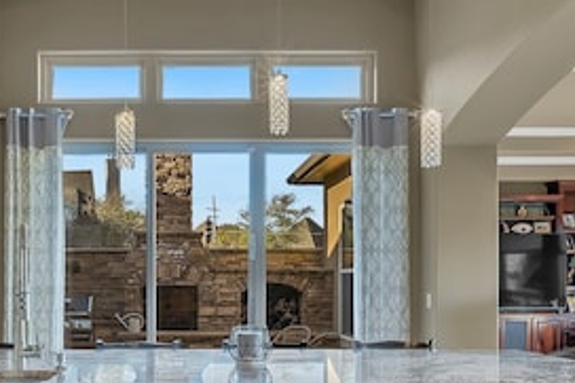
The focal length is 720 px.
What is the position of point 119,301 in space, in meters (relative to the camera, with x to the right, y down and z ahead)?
(-1.39, 0.90, 5.76)

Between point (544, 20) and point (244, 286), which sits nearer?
point (544, 20)

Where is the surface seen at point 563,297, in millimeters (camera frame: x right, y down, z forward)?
(3661, 1464, 10181)

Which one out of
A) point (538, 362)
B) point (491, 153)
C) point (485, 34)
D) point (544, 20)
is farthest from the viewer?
point (491, 153)

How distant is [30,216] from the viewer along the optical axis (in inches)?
207

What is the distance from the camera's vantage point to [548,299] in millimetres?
10176

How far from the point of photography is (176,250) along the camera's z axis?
584cm

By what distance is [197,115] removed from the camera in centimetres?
581

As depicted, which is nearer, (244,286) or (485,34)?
(485,34)

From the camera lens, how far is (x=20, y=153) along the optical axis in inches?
210

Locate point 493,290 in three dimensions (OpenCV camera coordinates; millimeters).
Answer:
(1548, 777, 5707)

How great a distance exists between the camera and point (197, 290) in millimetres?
5876

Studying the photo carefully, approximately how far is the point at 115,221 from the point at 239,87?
4.80 ft

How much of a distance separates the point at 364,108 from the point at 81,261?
8.30 feet

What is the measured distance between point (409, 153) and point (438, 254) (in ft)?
2.72

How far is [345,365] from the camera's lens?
292 cm

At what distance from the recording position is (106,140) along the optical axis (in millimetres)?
5694

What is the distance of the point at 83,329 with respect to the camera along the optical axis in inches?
222

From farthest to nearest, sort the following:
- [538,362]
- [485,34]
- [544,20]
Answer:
[485,34] > [544,20] > [538,362]

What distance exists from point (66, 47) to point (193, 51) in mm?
989

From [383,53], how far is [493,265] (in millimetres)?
1845

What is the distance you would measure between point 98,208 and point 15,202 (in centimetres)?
74
